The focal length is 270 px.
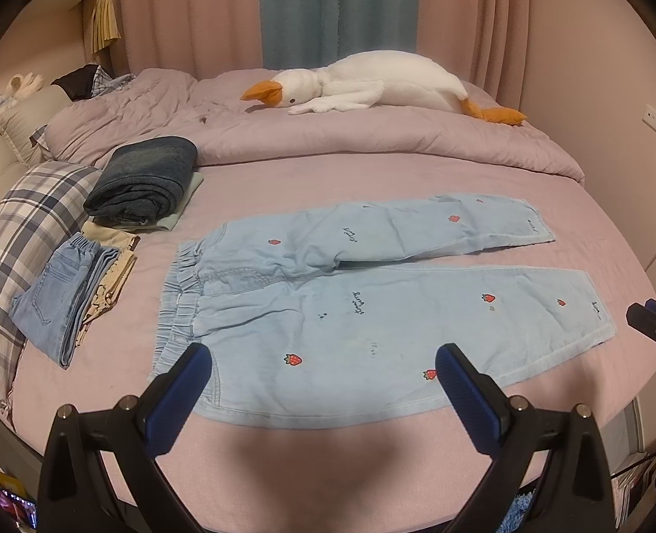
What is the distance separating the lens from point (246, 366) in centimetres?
24.0

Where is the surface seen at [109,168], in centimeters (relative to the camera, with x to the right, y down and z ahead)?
(-42.7, -19.7, 36.8)

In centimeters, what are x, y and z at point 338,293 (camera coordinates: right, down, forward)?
(1.2, 3.0, 30.2)

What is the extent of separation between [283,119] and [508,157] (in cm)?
57.7

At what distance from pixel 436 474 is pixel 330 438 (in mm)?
106

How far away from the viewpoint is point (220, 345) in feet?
0.82

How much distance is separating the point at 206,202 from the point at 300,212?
20.4 cm

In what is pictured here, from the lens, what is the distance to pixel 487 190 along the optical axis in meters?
0.48

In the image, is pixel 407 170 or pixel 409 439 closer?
pixel 409 439

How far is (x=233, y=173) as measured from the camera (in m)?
0.52

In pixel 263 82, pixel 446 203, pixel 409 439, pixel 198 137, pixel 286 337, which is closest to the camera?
pixel 409 439

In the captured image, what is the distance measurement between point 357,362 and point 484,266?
0.23 m

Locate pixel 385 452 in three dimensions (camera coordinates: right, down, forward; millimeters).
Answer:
(51, 163, 191)

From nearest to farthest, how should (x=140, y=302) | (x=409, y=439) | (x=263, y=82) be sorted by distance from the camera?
(x=409, y=439)
(x=140, y=302)
(x=263, y=82)

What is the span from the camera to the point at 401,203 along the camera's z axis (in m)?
0.41

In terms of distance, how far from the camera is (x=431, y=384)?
229mm

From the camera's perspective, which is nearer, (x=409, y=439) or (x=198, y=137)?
(x=409, y=439)

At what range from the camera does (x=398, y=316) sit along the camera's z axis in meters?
0.28

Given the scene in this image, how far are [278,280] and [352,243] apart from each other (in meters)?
0.10

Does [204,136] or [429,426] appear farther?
[204,136]

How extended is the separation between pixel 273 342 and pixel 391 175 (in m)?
0.40

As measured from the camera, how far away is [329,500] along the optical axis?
0.16 meters

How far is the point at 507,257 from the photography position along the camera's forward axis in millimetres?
341
